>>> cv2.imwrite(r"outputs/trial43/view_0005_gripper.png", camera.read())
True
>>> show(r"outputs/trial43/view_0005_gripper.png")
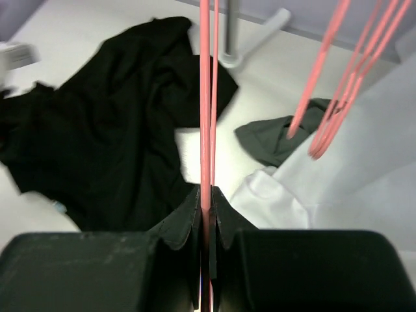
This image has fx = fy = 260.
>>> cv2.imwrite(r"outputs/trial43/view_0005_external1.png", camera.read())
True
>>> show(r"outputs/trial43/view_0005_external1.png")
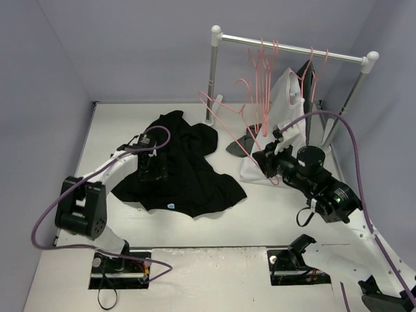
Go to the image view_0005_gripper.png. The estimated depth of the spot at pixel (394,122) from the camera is 31.5 cm.
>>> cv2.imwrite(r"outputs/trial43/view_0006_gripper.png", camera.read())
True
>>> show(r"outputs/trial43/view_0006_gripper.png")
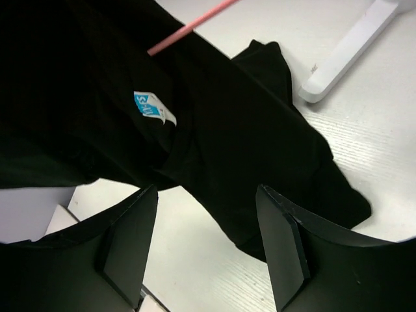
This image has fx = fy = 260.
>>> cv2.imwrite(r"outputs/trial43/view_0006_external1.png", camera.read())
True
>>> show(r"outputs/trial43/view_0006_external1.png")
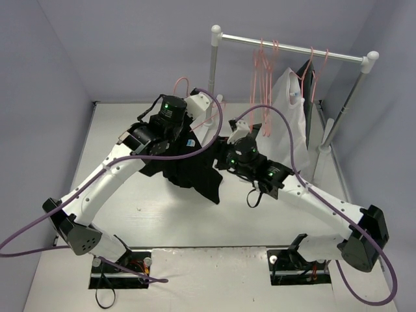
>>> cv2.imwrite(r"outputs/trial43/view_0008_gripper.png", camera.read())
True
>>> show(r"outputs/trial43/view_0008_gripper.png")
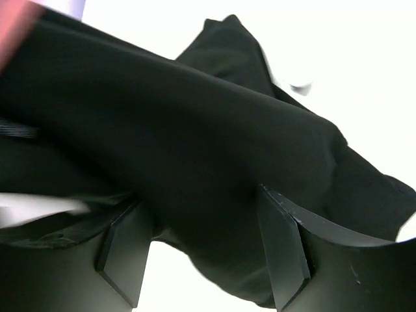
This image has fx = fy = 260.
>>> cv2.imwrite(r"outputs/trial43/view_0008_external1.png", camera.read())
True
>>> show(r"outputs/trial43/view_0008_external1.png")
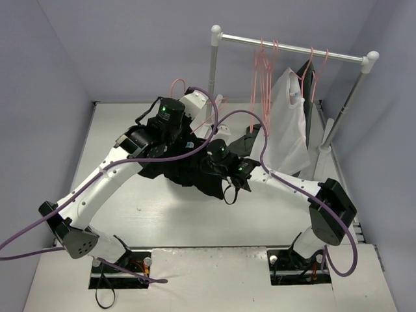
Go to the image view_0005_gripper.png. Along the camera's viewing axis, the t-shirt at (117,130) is 51.3 cm out.
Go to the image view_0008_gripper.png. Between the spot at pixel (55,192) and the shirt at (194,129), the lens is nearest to the spot at pixel (55,192).
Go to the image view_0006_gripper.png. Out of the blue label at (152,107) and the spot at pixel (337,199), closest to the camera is the blue label at (152,107).
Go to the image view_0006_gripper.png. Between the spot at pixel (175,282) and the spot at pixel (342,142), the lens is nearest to the spot at pixel (342,142).
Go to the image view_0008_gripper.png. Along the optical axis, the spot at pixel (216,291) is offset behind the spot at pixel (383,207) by 9.5 cm.
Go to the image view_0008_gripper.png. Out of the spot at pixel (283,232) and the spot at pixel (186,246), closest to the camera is the spot at pixel (283,232).
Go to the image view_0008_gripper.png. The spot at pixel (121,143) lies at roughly 10.6 cm from the camera.
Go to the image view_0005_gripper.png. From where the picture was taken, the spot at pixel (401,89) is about 34.0 cm away.
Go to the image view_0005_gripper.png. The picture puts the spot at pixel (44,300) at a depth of 2.9 cm.
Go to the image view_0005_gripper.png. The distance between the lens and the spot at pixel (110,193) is 46.9 cm.
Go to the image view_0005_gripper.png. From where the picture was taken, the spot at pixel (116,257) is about 3.4 cm away.
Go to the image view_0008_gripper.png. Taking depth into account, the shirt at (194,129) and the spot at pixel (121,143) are 3.4 cm apart.
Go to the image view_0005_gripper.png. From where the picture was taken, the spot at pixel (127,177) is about 46.9 cm away.
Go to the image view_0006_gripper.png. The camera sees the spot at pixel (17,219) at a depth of 61.2 cm.
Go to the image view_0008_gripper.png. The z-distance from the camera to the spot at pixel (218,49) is 32.0 cm.
